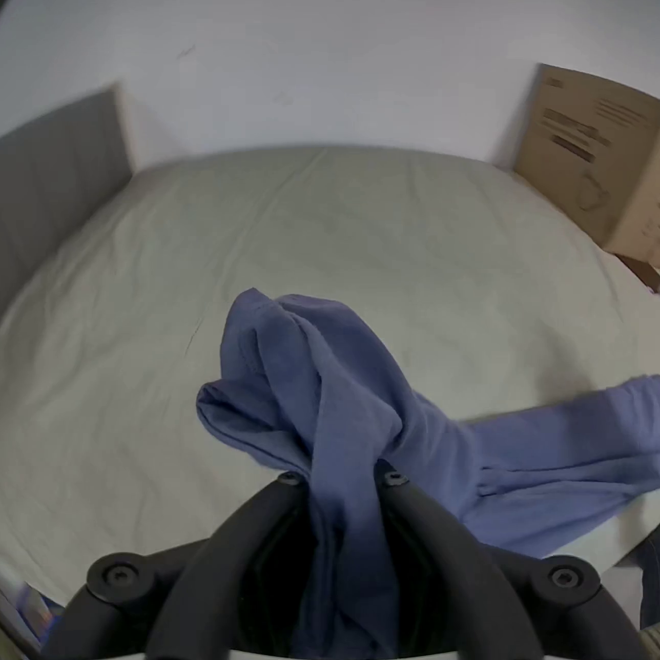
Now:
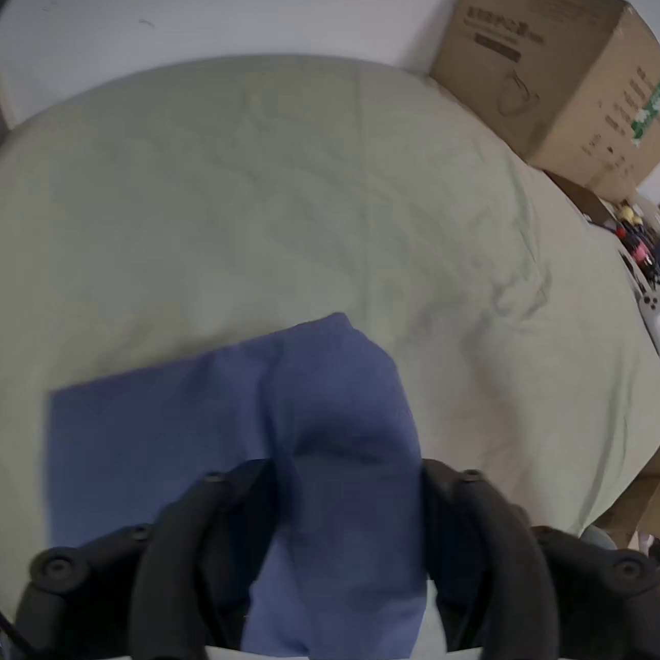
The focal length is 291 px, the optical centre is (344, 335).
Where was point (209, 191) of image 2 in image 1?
[447, 283]
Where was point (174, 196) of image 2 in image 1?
[423, 282]
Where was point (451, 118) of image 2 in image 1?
[549, 220]
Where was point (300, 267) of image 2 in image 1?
[525, 339]
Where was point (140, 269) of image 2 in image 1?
[429, 332]
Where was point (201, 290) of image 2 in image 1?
[479, 350]
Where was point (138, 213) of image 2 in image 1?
[401, 290]
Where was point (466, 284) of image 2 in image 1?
[598, 348]
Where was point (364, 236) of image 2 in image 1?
[546, 321]
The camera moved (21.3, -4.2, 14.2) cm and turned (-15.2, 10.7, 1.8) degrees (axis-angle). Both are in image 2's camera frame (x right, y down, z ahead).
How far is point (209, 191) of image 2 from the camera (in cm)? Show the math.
In image 1: (447, 283)
Lens distortion: too large to triangulate
Depth by eye ≈ 25.7 cm
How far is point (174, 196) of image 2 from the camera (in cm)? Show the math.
In image 1: (423, 282)
Lens distortion: too large to triangulate
Depth by eye ≈ 24.8 cm
